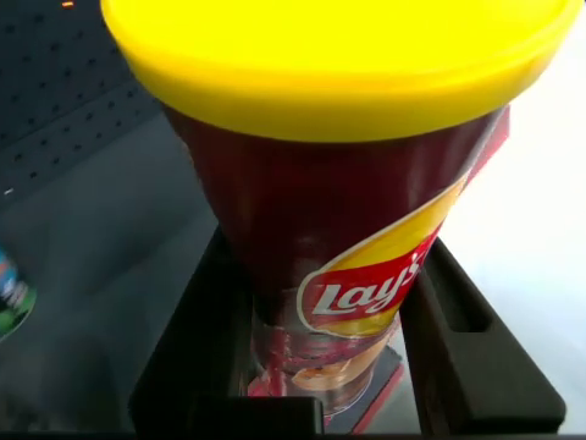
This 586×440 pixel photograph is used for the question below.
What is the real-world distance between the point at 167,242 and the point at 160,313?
0.07 metres

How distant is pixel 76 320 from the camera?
0.986 ft

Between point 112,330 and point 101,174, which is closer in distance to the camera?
point 112,330

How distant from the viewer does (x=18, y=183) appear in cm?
37.8

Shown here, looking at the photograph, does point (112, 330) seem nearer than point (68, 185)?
Yes

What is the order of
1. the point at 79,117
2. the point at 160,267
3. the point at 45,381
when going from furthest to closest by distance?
the point at 79,117
the point at 160,267
the point at 45,381

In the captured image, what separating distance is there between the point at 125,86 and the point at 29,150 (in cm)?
11.3

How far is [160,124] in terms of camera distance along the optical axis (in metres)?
0.45

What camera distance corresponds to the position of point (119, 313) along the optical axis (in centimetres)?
30.3

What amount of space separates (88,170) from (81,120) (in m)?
0.05

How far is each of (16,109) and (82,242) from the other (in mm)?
132

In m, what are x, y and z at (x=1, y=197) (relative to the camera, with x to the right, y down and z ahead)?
(-0.278, -0.021, 0.371)

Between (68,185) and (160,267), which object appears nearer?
(160,267)

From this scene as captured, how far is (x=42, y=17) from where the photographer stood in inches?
12.92

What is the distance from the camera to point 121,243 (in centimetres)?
34.5

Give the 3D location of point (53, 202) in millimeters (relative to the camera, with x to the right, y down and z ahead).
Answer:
(-234, -17, 379)

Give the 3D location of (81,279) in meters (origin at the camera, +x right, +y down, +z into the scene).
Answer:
(-0.177, 0.050, 0.324)

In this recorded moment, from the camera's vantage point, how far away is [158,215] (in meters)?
0.36

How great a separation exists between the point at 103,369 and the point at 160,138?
0.25 metres

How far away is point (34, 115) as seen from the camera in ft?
1.18

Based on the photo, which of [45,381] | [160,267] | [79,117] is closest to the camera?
[45,381]

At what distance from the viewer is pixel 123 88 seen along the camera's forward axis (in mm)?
413

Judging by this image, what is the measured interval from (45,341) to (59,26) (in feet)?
0.87
